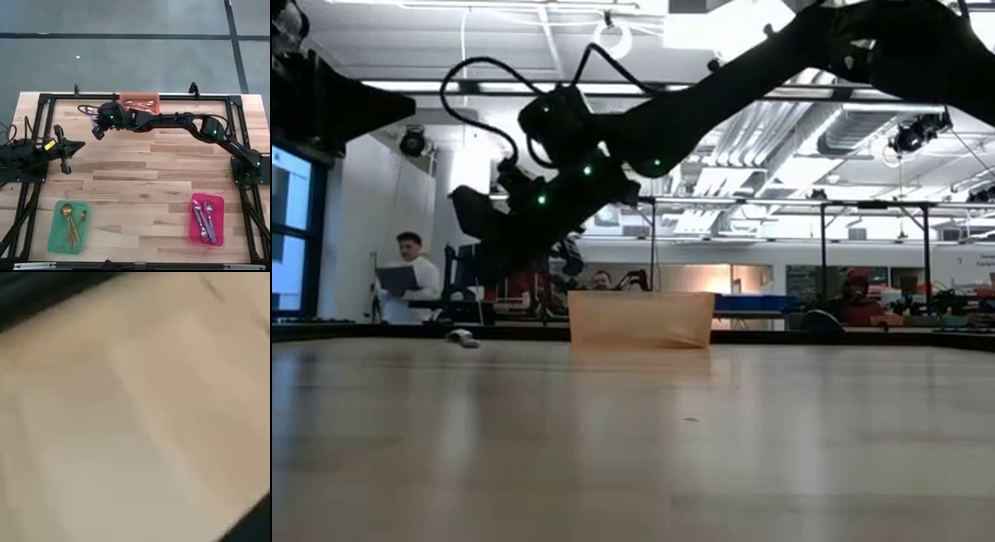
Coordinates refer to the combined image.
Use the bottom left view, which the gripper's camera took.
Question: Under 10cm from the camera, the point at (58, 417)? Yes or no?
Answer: no

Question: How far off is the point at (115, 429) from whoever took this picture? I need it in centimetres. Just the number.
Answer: 23.8

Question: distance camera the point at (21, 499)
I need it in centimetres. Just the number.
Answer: 23.4

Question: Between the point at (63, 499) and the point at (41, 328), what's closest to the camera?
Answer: point at (63, 499)

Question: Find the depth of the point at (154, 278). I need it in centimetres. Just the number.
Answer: 29.1

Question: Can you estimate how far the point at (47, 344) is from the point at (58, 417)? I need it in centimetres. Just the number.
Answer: 4.8

